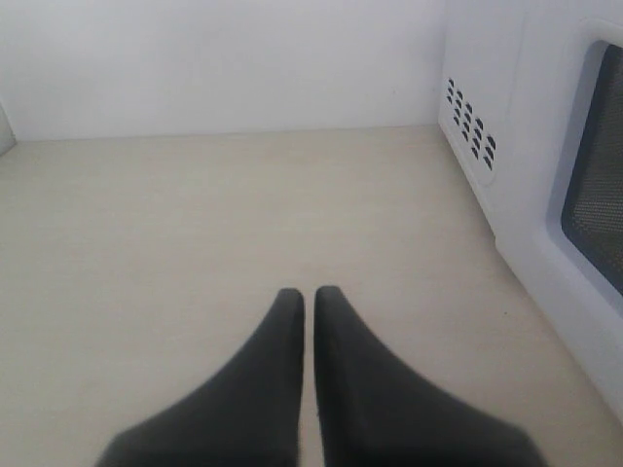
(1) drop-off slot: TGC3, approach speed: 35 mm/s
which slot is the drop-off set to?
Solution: The drop-off slot is TGC3.
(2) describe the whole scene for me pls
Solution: The view looks over a bare beige surface with a plain white wall at the back. On the right is a white panel with small vent-like slots and a dark, rounded-corner inset. Two dark gripper fingers come in from the bottom edge, with nothing between them.
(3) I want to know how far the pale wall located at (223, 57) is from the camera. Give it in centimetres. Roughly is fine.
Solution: 60
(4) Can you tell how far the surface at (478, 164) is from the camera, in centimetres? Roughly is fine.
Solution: 44
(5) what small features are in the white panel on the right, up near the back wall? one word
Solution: slots
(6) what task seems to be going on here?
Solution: None evident, gripper idle over empty surface
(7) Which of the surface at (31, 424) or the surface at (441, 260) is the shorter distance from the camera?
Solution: surface at (31, 424)
